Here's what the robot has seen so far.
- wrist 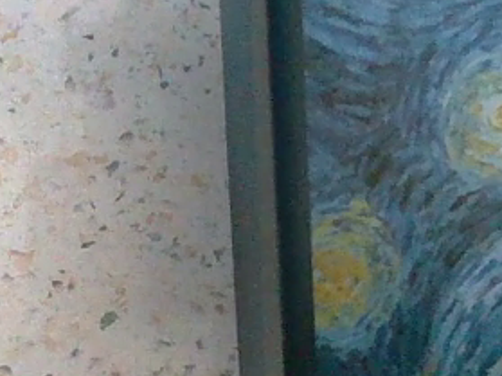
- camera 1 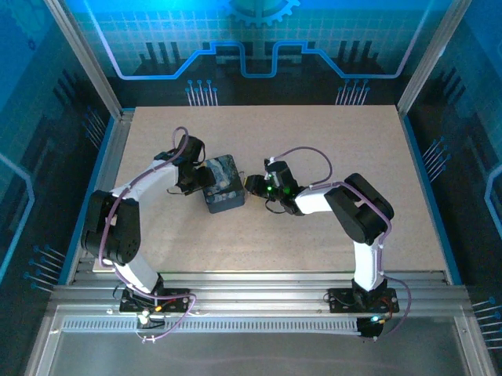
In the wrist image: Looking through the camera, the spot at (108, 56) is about 0.144 m away.
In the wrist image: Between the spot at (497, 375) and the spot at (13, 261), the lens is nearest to the spot at (497, 375).
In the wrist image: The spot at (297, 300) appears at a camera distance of 0.078 m.
